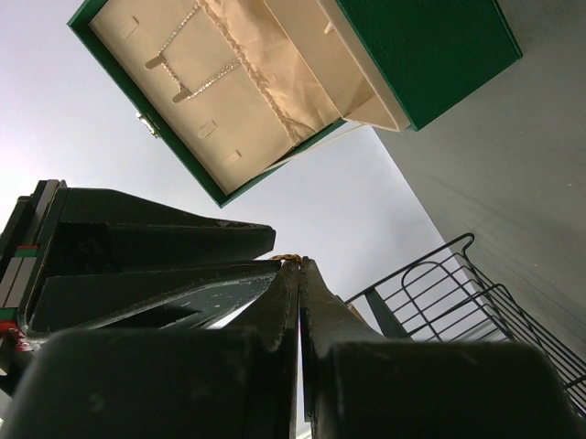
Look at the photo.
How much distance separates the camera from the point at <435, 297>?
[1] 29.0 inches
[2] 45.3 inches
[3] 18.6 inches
[1]
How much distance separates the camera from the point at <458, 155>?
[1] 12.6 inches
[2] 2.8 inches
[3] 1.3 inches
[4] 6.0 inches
[1]
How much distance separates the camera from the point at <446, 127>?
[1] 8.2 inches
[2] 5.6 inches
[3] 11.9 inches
[3]
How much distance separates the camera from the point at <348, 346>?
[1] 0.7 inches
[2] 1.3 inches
[2]
